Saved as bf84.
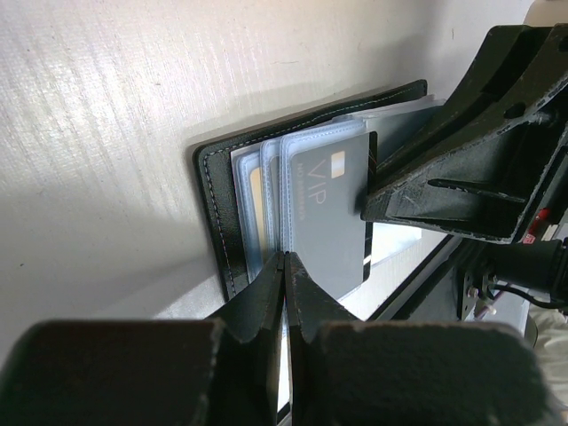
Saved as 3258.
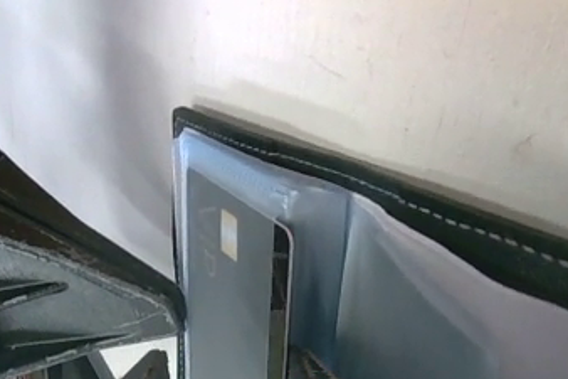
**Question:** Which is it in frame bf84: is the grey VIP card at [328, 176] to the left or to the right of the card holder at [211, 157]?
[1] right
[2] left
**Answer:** [1]

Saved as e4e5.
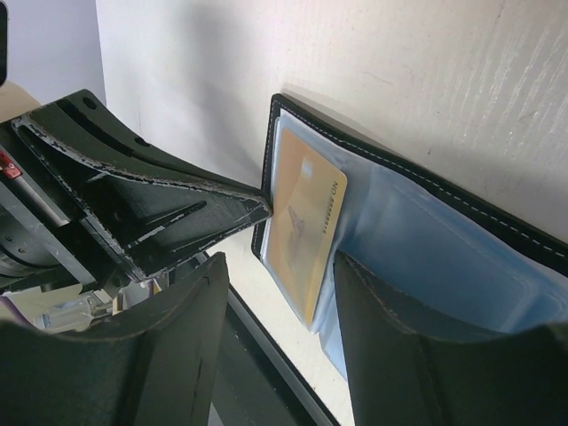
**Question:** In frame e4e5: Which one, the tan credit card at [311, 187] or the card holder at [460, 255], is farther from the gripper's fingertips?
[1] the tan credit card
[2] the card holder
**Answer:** [2]

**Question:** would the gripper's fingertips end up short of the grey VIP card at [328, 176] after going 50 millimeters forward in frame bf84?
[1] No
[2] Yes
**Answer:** [1]

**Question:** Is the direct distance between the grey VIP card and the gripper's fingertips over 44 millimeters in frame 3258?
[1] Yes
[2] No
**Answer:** [2]

